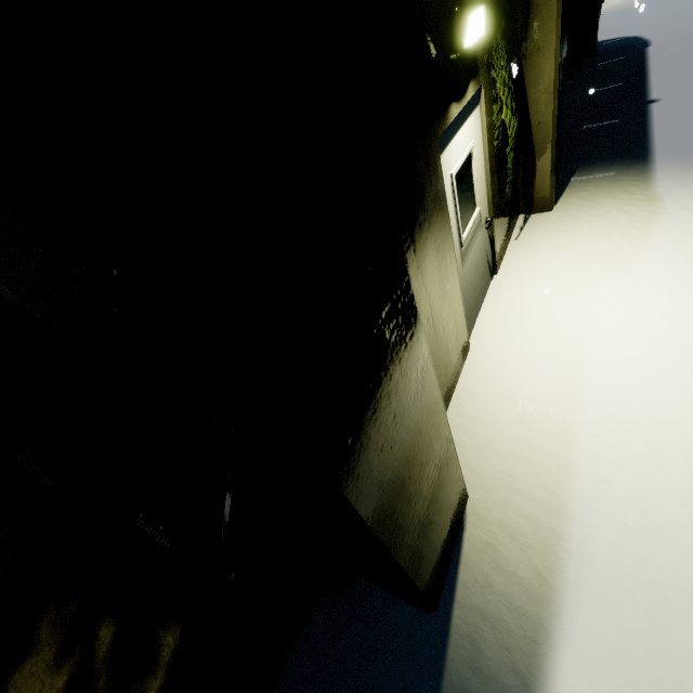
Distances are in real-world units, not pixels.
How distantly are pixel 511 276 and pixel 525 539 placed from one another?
11.6 feet

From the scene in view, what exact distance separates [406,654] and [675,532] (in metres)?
2.09

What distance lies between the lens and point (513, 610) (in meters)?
2.46

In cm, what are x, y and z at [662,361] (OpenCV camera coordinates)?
(305, 14, 335)

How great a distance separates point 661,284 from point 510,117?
8.52 ft

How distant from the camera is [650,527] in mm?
2518

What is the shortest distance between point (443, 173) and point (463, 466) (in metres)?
2.69

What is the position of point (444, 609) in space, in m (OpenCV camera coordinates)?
(0.73, 1.96, 2.59)

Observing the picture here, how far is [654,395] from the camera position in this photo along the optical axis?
315cm

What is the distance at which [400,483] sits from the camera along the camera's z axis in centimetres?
174

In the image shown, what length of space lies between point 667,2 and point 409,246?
19.3m

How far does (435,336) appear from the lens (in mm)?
3230

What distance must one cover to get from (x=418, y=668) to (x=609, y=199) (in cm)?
659

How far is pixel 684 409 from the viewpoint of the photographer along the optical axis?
298 cm

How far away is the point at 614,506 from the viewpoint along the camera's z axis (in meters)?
2.67

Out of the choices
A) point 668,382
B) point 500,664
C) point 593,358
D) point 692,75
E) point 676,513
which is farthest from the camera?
point 692,75

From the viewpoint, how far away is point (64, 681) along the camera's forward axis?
322 centimetres

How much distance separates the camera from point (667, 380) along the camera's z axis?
3205 millimetres

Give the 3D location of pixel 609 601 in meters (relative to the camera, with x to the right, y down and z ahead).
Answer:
(1.76, 1.71, 2.32)

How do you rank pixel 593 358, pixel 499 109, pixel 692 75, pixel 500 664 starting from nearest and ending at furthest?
pixel 500 664 < pixel 593 358 < pixel 499 109 < pixel 692 75

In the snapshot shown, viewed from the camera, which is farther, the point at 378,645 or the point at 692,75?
the point at 692,75

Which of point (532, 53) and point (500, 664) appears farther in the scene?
point (532, 53)

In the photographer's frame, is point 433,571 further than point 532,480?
No
